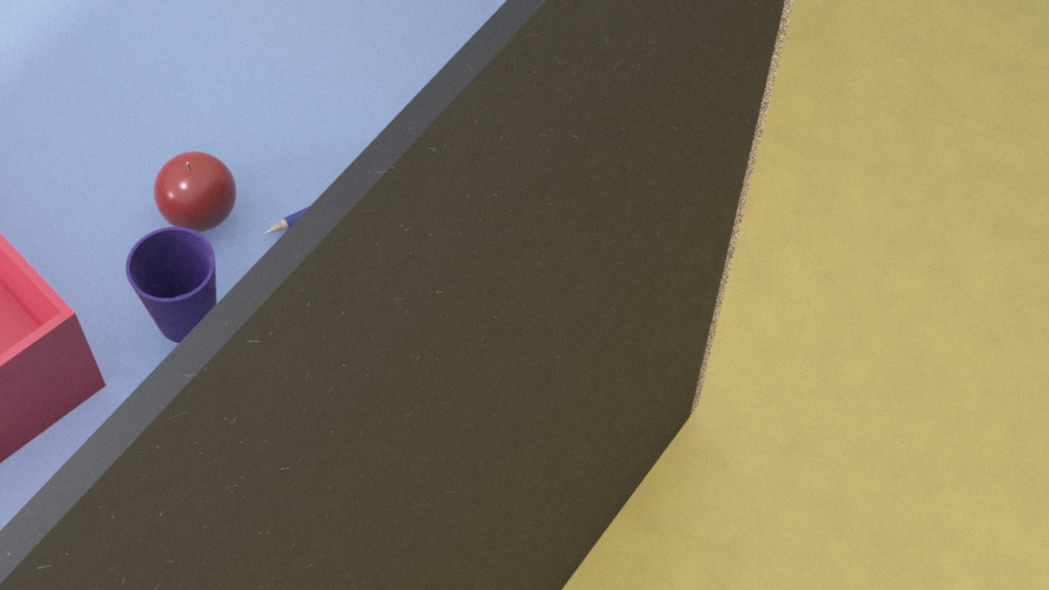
**Question:** The point at (524, 123) or the point at (135, 260): which one is nearer the camera? Answer in JSON.
**Answer:** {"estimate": "point at (524, 123)"}

**Question:** What's the camera depth reading for the point at (119, 350)? Give it in m. Answer in JSON.
**Answer:** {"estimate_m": 1.40}

**Question:** The point at (951, 257) from the cup located at (174, 275), distance? Give it in m. Answer in JSON.
**Answer:** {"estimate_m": 1.30}

